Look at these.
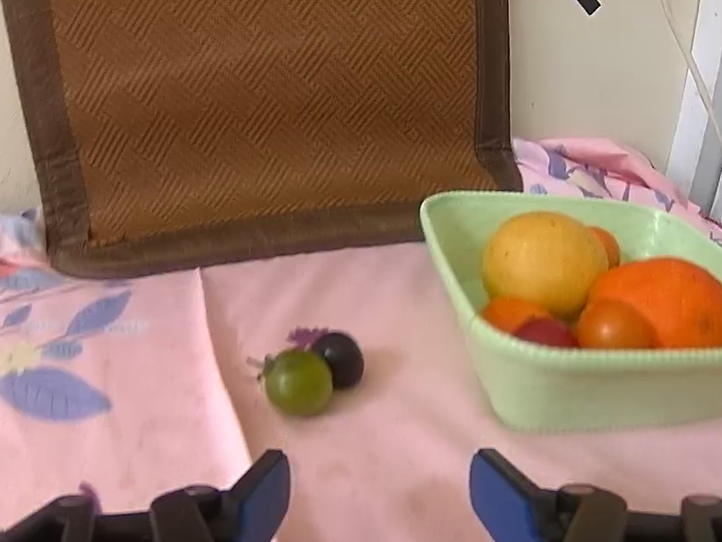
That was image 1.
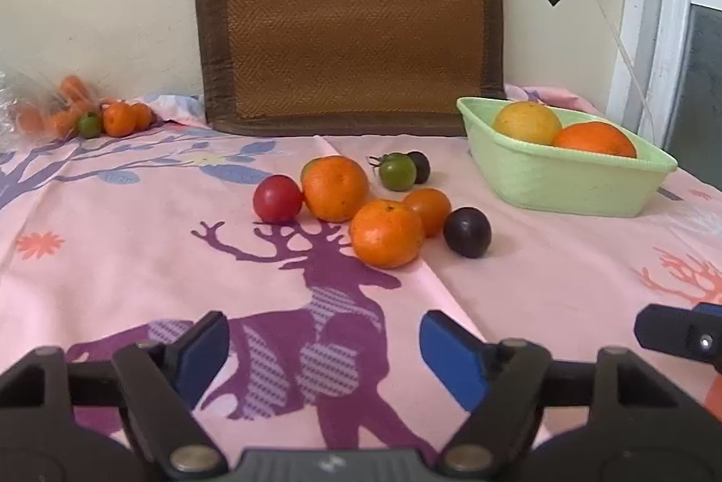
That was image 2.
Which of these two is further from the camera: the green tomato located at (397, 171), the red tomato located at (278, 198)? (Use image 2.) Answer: green tomato
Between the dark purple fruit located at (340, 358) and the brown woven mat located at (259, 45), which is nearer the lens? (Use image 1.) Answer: dark purple fruit
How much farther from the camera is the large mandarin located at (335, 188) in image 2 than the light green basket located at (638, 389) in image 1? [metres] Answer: 0.06
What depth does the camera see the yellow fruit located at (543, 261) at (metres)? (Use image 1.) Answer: 0.26
